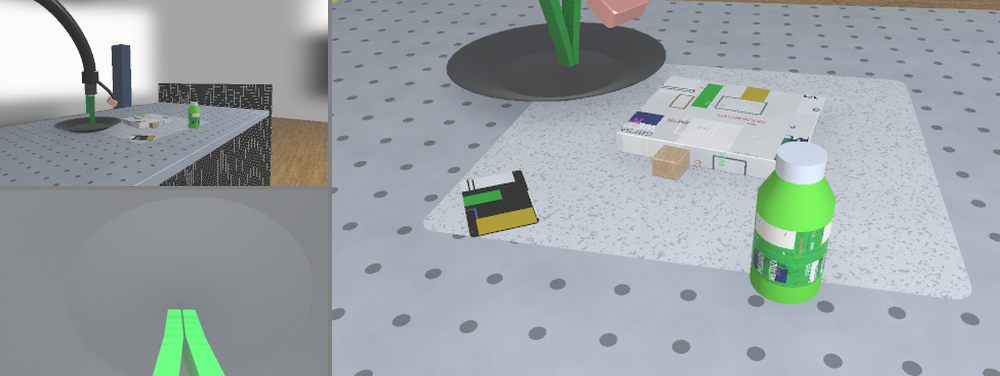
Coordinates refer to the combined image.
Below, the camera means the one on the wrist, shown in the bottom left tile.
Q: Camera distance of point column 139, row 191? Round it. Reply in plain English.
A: 3 inches, roughly.
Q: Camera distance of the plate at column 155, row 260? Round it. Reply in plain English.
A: 4 inches, roughly.
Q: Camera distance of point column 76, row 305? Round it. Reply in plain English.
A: 5 inches, roughly.
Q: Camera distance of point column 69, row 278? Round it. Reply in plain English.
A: 4 inches, roughly.
